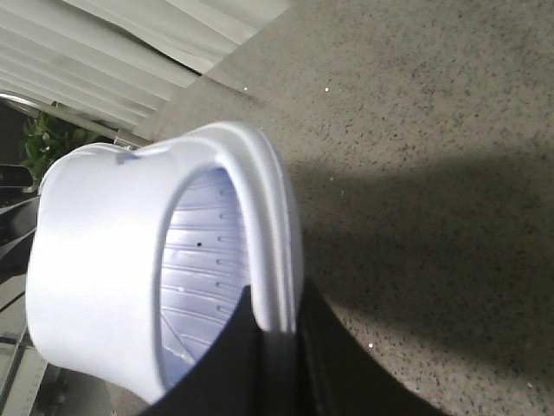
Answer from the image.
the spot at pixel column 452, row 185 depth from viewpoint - 0.254m
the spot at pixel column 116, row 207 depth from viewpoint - 0.129m
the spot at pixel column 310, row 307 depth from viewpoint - 0.098m
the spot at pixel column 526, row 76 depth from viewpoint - 0.237m
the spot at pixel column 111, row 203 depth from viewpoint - 0.131m
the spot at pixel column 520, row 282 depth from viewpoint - 0.200m
